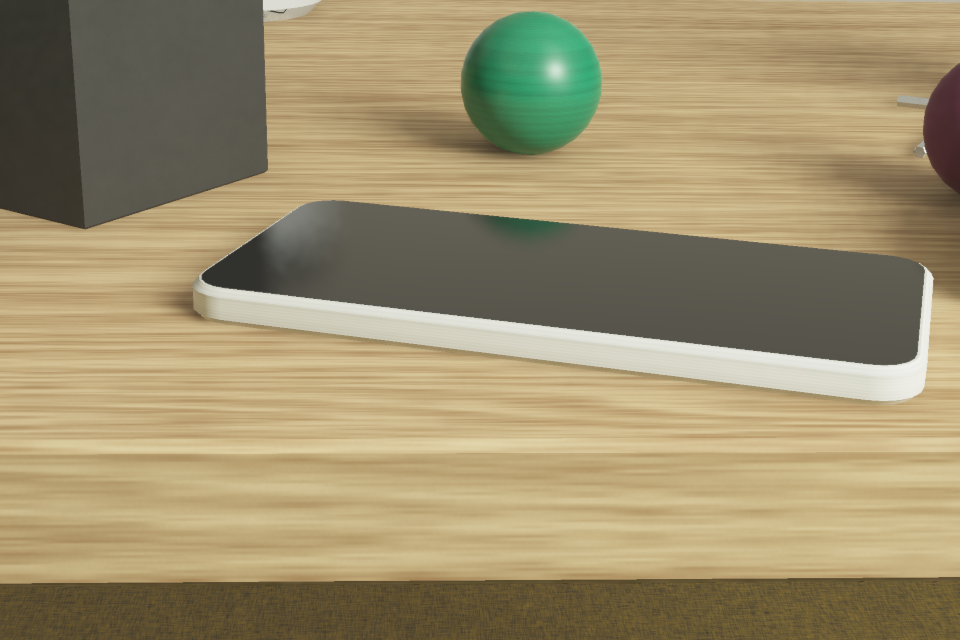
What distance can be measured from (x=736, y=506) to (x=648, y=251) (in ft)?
0.295

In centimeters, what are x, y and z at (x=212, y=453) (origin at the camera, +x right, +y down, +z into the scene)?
(-4.8, 2.4, 28.0)

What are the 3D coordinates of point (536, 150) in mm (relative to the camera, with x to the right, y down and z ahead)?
(17, -51, 469)

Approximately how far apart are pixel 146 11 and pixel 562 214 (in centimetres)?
12.0

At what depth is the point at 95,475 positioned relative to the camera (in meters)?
0.281

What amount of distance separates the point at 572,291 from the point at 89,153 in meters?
0.136

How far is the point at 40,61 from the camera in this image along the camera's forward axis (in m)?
0.389

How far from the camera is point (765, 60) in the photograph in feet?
2.064

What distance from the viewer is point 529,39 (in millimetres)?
455

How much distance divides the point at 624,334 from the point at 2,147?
0.185 metres

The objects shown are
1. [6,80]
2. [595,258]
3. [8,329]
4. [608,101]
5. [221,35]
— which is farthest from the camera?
[608,101]

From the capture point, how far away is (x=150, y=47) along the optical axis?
1.325 feet

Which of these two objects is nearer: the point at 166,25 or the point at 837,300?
the point at 837,300

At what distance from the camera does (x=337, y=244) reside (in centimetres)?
36.3

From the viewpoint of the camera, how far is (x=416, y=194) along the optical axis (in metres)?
0.435

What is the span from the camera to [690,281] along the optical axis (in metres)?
0.343

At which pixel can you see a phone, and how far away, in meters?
(586,298), 0.331 meters

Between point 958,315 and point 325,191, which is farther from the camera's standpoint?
point 325,191
